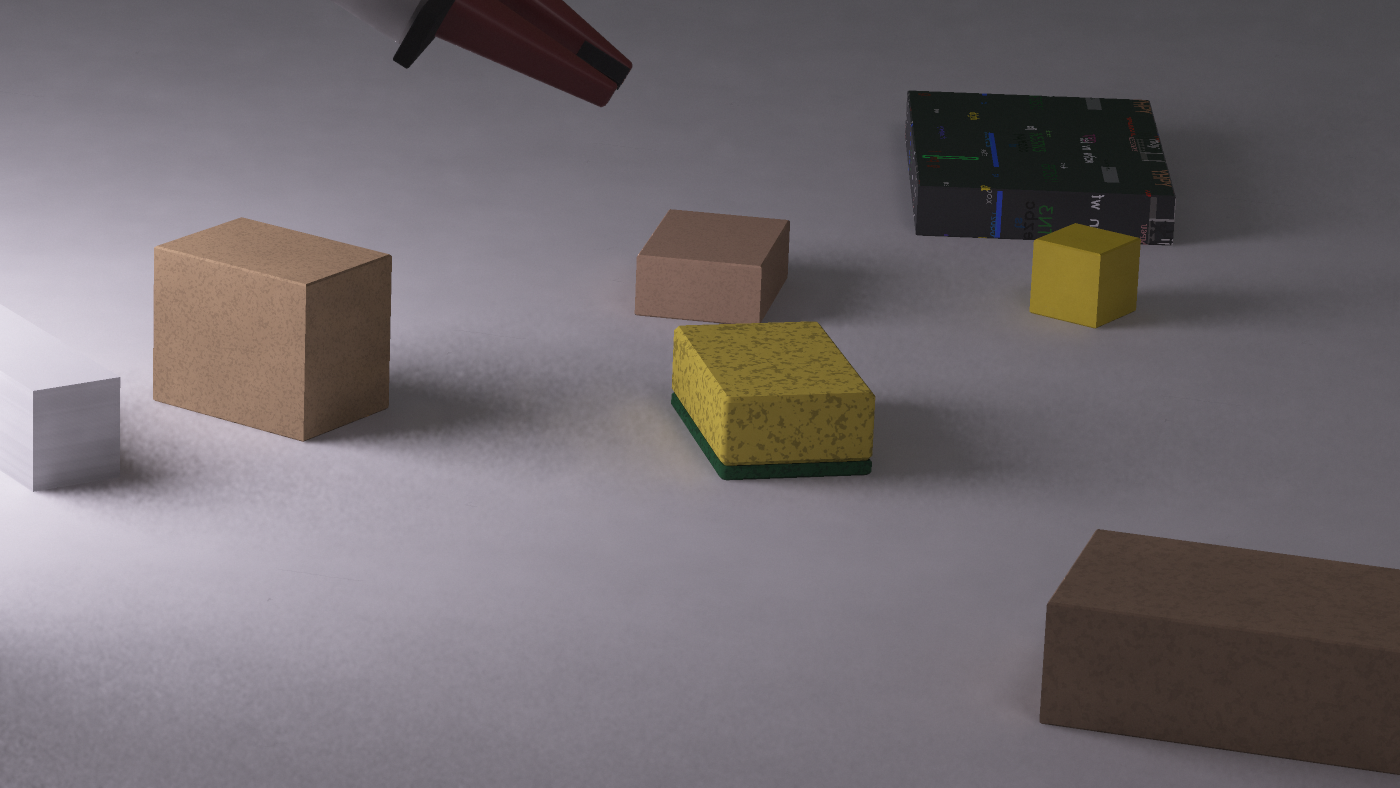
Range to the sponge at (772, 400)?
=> 2.2 m
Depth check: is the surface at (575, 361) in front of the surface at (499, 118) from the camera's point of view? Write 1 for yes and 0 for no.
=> 1
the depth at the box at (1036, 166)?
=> 2.6 m
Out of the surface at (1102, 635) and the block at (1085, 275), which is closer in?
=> the surface at (1102, 635)
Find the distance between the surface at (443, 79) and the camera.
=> 2.8 m
